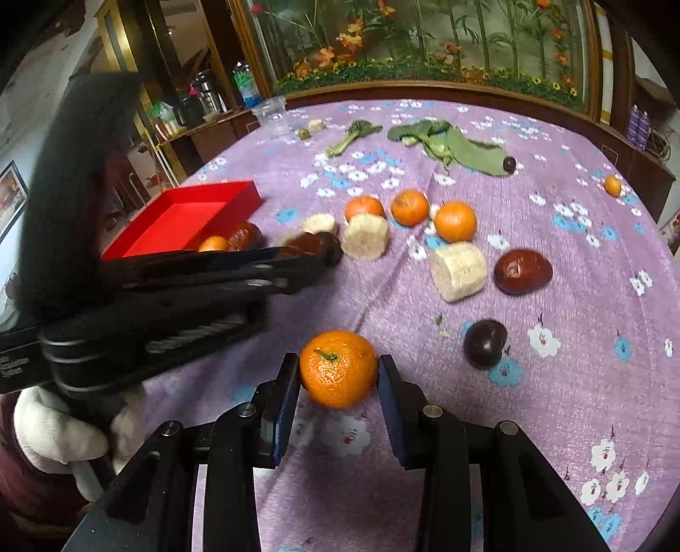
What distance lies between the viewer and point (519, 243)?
18.4 cm

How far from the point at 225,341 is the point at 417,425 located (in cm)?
6.7

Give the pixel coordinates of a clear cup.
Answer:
(271, 114)

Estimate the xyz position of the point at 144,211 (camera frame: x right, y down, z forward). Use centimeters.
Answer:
(-32.6, -14.0, 34.0)

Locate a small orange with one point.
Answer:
[613, 186]

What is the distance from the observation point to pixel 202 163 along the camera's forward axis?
1.881 metres

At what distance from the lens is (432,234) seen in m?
0.210

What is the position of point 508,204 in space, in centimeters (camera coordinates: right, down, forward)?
(18.0, -9.3, 21.7)

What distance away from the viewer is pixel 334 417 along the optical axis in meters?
0.133

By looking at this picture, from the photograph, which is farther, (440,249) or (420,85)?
(420,85)

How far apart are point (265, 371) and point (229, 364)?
30 millimetres

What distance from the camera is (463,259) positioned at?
0.487 feet

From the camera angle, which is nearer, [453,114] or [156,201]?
[156,201]

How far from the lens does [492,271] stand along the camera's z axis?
0.568 ft

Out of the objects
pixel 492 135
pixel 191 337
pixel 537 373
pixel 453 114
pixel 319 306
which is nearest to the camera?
pixel 191 337

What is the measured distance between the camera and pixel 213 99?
4.287ft

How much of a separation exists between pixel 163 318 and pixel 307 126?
58.8 cm

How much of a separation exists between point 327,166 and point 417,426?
33.7 cm

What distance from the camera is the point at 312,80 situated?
41.76 inches

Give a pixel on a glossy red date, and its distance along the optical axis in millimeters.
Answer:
[522, 272], 140 millimeters

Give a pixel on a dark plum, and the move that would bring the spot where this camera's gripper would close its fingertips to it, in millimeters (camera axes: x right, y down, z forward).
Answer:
(485, 343), offset (80, -9, -5)
